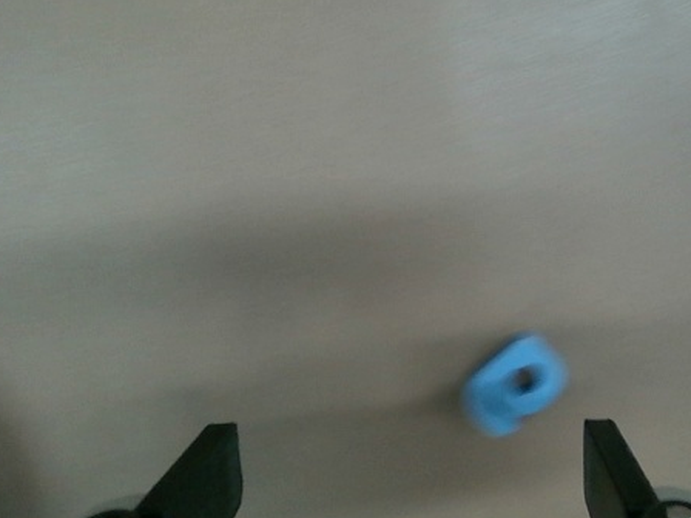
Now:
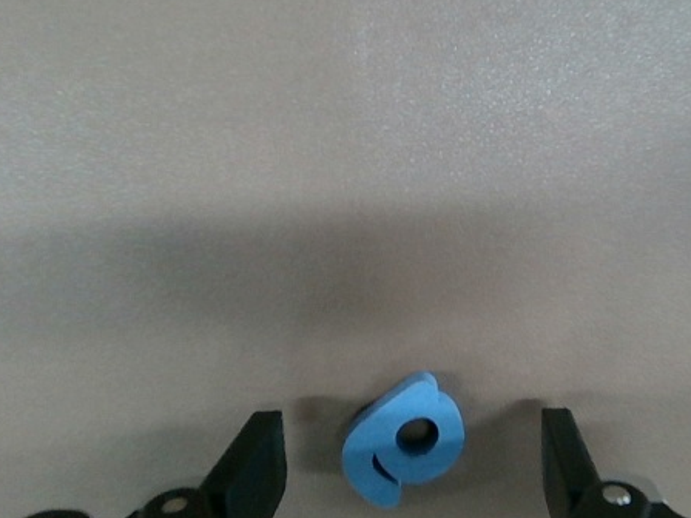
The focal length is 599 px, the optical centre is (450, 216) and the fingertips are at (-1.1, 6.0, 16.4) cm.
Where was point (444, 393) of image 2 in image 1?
[550, 343]
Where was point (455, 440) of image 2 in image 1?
[563, 376]
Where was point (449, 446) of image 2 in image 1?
[558, 381]
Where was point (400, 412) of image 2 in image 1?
[509, 363]
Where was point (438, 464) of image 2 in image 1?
[549, 396]
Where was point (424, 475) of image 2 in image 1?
[538, 405]
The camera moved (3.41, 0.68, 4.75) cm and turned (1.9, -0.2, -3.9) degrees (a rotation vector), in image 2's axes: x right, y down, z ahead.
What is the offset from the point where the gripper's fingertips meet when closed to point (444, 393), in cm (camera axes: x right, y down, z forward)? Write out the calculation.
Match in image 1: (550, 343)
Lens distortion: small
With the camera's turn undone = (550, 343) rotated by (-1.9, 0.2, 3.9) degrees = (543, 371)
Shift in x = 543 − 444 = 99 px
Pixels from centre = 543 − 450 = 93 px
Depth = (focal length × move right − pixels from centre × move ahead) / shift = (599 × 3.41 − 93 × 4.75) / 99 = (2042.59 − 441.75) / 99 = 1600.84 / 99 = 16.2 cm
Right of the camera = (x − centre x) × depth / focal length = (444 − 450) × 16.2 / 599 = -0.2 cm
Down from the camera = (y − centre y) × depth / focal length = (393 − 216) × 16.2 / 599 = 4.8 cm
From the fingertips = (right, down, depth) − fingertips = (-0.2, 4.8, 16.2) − (-1.1, 6.0, 16.4) = (0.9, -1.2, -0.2) cm
Between the fingers? maybe
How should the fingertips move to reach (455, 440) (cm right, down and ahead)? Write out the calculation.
Match in image 1: (563, 376)
Lens distortion: small
With the camera's turn undone = (563, 376) rotated by (-1.9, 0.2, 3.9) degrees = (554, 405)
Shift in x = 554 − 455 = 99 px
Pixels from centre = 554 − 450 = 104 px
Depth = (focal length × move right − pixels from centre × move ahead) / shift = (599 × 3.41 − 104 × 4.75) / 99 = (2042.59 − 494) / 99 = 1548.59 / 99 = 15.6 cm
Right of the camera = (x − centre x) × depth / focal length = (455 − 450) × 15.6 / 599 = 0.1 cm
Down from the camera = (y − centre y) × depth / focal length = (440 − 216) × 15.6 / 599 = 5.8 cm
From the fingertips = (right, down, depth) − fingertips = (0.1, 5.8, 15.6) − (-1.1, 6.0, 16.4) = (1.2, -0.2, -0.8) cm
Between the fingers? yes
